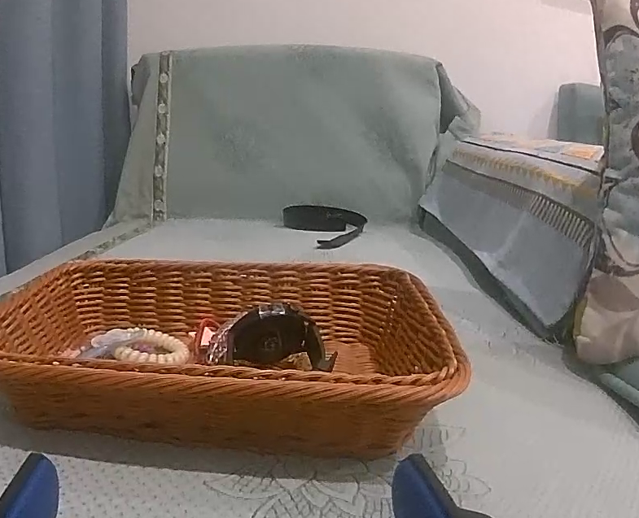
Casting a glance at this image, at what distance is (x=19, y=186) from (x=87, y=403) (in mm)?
731

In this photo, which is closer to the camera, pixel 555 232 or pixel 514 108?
pixel 555 232

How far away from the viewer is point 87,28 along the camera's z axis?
41.47 inches

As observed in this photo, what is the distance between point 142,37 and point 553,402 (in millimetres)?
1365

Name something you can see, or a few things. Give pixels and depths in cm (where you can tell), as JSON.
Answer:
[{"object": "black band", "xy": [326, 219]}, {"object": "black watch", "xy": [273, 337], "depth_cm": 30.0}, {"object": "pearl-white bead bracelet", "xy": [150, 350]}]

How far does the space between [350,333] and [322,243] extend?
0.443 meters

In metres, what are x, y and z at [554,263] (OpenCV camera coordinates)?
(0.272, -0.004, 0.534)

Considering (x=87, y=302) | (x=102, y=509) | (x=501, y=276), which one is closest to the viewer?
(x=102, y=509)

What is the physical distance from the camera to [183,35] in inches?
50.48

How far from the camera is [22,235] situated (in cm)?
81.5

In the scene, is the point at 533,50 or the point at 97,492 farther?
the point at 533,50

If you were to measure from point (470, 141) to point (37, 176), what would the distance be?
88.6 centimetres

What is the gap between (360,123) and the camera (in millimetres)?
1176

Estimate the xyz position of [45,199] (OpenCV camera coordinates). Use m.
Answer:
(-0.521, -0.131, 0.866)

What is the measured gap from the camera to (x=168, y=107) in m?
1.178

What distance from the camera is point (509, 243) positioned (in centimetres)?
66.6

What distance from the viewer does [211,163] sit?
3.838 ft

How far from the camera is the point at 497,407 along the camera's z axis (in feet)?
1.088
